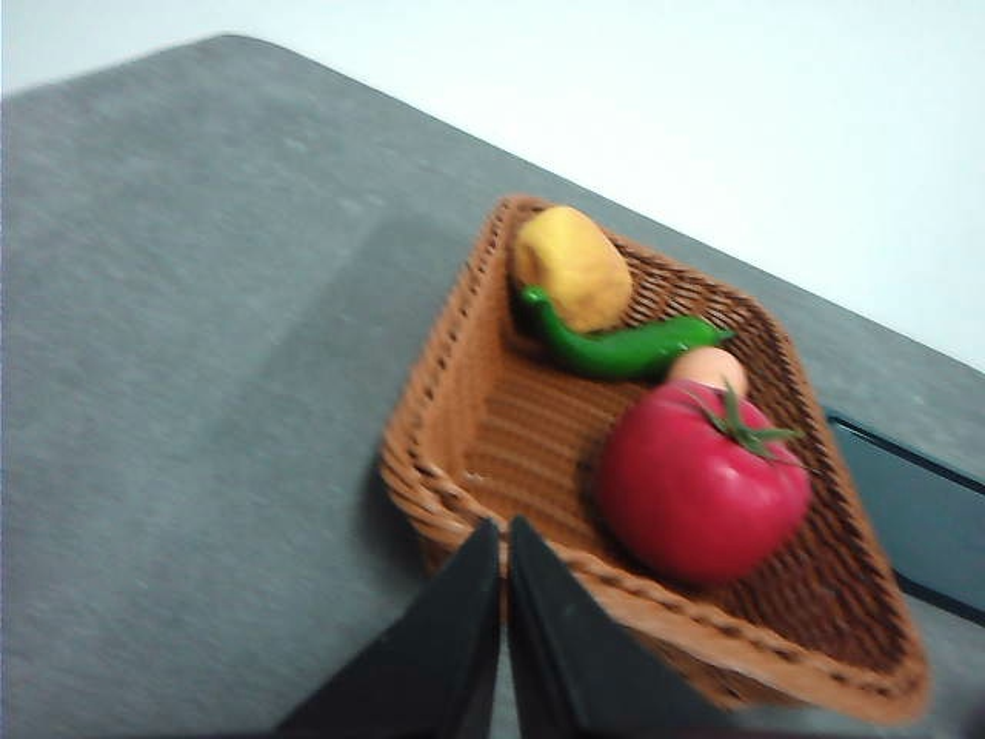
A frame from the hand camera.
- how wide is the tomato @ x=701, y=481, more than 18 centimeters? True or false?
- False
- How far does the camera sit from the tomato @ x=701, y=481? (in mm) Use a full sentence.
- The tomato @ x=701, y=481 sits 252 millimeters from the camera.
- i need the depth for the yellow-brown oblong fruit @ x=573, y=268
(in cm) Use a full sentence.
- The yellow-brown oblong fruit @ x=573, y=268 has a depth from the camera of 35.7 centimeters.
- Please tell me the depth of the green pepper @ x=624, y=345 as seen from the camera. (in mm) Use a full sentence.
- The distance from the camera to the green pepper @ x=624, y=345 is 393 millimeters.
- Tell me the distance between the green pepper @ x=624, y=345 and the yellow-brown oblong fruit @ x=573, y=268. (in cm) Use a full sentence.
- The distance separating the green pepper @ x=624, y=345 and the yellow-brown oblong fruit @ x=573, y=268 is roughly 6.2 centimeters.
